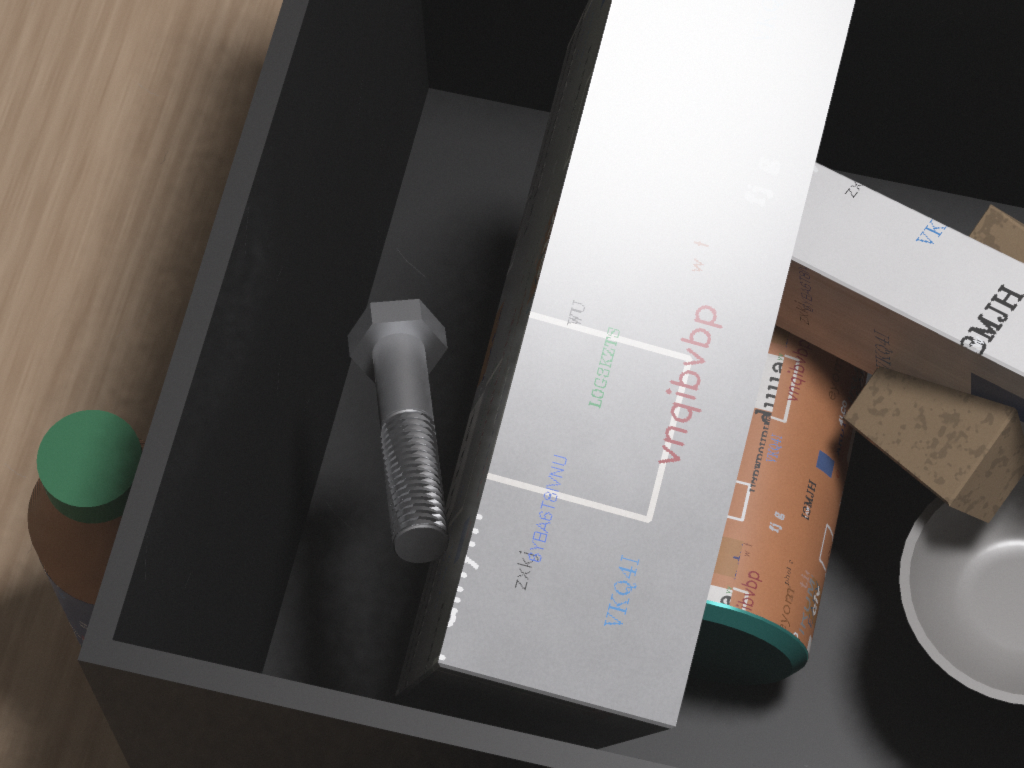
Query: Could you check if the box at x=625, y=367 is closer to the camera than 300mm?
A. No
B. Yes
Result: A
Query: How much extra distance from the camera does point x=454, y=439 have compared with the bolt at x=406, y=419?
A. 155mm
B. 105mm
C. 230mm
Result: A
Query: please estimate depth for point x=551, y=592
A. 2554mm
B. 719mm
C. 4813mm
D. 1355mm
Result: B
